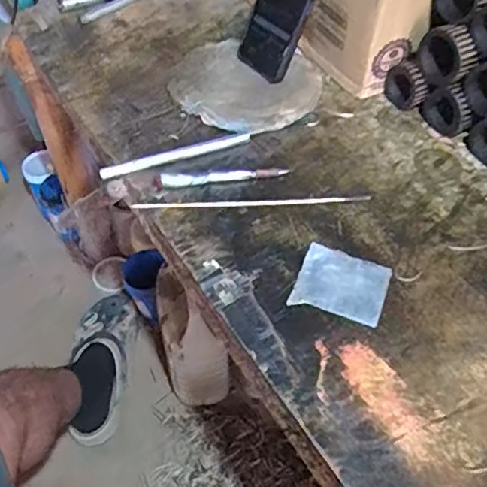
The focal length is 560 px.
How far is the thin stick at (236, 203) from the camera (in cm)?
53.6
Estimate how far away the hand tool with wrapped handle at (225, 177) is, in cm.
55.5
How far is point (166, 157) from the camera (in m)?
0.581
